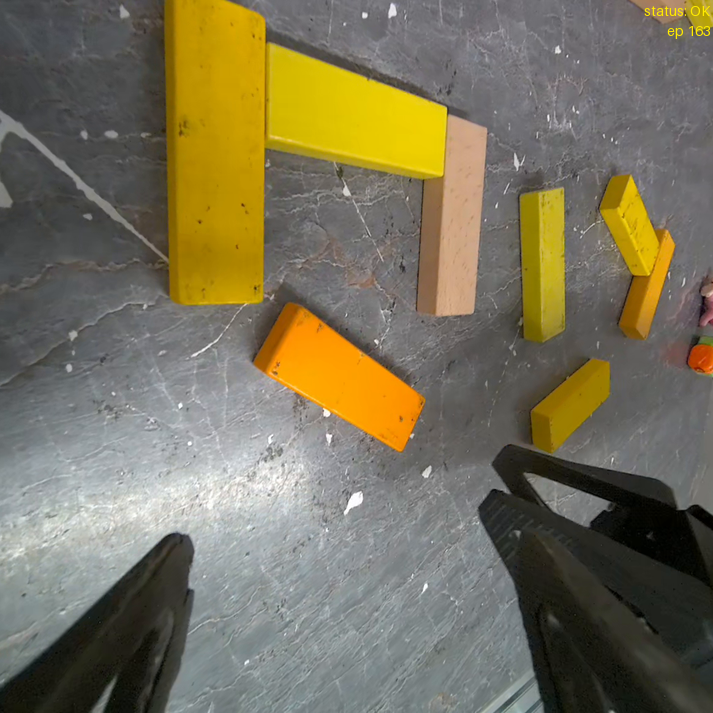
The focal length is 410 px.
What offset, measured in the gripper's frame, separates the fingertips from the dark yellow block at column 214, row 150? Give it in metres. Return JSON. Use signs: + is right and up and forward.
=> {"right_m": -0.045, "up_m": 0.076, "forward_m": 0.079}
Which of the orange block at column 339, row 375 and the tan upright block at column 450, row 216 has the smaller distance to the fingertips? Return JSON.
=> {"value": "orange block"}
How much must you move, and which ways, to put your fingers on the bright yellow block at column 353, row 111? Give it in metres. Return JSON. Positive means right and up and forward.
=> {"right_m": 0.000, "up_m": 0.087, "forward_m": 0.115}
